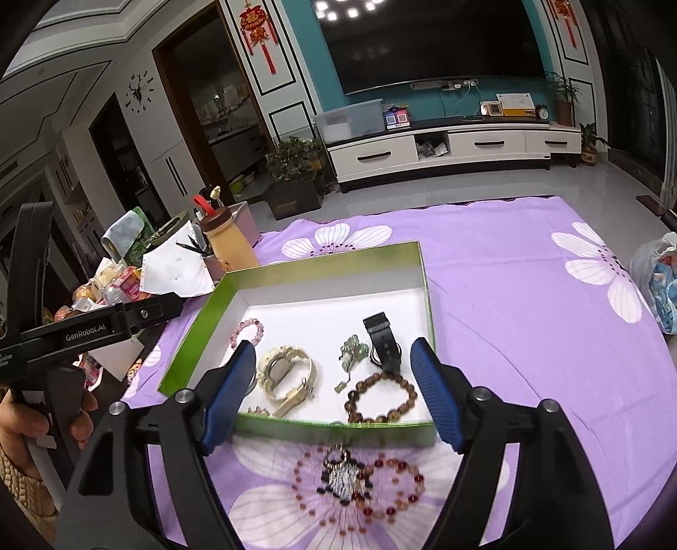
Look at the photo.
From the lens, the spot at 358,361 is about 27.1 cm away.
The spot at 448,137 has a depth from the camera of 145.7 cm.
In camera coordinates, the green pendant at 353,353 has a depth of 27.3 cm.
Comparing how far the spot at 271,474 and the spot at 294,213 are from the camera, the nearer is the spot at 271,474.
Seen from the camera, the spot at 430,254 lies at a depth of 37.5 cm.
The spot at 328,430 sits 16.1 cm from the camera.
